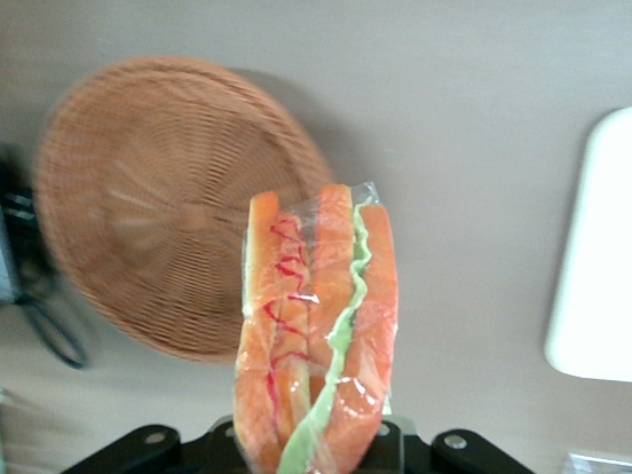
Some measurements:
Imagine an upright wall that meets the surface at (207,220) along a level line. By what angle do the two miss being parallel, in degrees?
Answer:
87
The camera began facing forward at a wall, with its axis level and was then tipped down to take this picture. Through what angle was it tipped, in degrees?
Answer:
67
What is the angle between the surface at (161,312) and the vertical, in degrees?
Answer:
35
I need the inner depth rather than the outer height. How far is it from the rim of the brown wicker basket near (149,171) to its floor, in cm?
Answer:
4.6
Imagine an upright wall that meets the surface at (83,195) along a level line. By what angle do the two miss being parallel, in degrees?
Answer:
33
